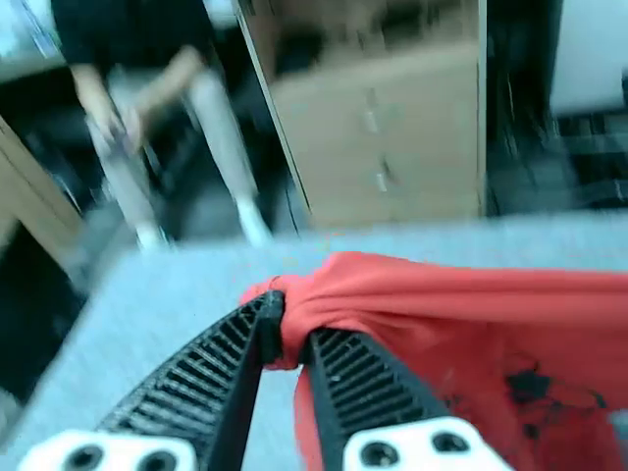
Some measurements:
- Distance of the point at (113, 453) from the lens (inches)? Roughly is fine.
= 3
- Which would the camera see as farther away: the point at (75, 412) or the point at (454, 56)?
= point at (454, 56)
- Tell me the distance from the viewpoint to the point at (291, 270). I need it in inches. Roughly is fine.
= 22
